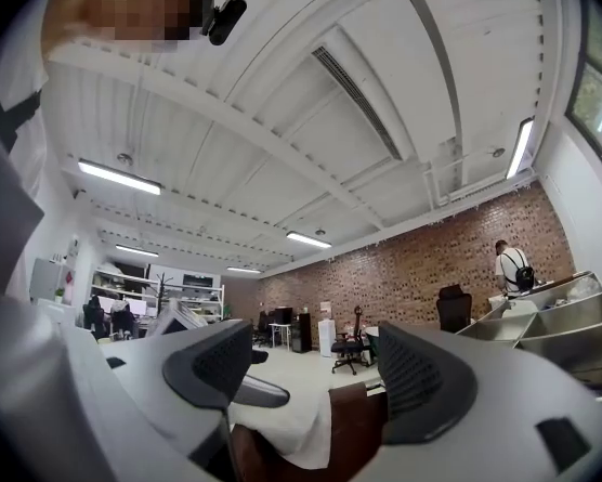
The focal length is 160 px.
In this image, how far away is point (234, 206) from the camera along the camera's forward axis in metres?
2.804

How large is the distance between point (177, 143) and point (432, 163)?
3053mm

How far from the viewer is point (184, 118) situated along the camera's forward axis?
124.9 cm

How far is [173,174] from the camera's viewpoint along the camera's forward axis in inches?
76.42

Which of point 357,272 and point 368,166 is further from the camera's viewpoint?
point 357,272

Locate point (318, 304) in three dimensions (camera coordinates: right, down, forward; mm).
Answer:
(488, 1812, 4428)

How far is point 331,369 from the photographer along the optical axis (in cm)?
262.0

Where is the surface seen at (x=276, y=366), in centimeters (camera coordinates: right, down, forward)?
(-55.5, 265.8, 298.0)

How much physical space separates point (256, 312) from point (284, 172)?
18.745 feet

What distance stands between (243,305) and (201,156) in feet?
18.548

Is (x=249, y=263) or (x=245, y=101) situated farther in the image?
(x=249, y=263)

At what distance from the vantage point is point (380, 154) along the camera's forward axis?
182.1 cm

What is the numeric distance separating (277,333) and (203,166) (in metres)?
5.033

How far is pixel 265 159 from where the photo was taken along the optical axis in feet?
6.197

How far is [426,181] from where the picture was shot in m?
1.764

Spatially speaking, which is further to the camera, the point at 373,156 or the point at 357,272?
the point at 357,272

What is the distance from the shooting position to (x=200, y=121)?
1.326m

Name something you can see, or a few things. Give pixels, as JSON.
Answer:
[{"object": "cloth", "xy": [306, 437]}]
